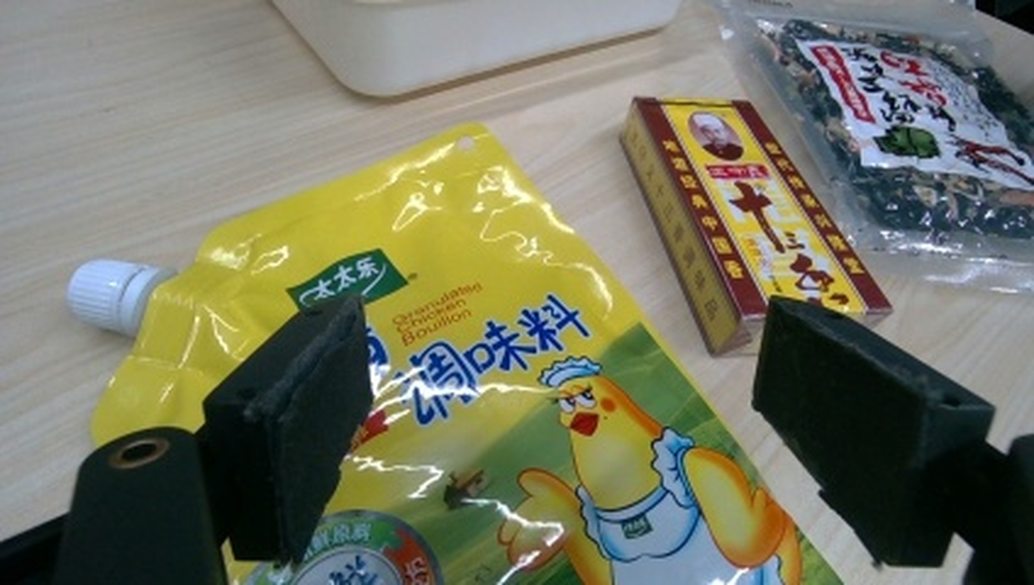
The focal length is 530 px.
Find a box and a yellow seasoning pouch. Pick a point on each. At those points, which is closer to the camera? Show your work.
Box: pixel (754, 242), depth: about 18.7 cm
Yellow seasoning pouch: pixel (547, 466), depth: about 12.9 cm
Compare the depths: 12.9 < 18.7
Closer: yellow seasoning pouch
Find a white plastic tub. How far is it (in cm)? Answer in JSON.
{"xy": [401, 45], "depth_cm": 21.3}
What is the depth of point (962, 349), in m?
0.203
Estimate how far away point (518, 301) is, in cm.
16.3
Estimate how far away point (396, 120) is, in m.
0.238
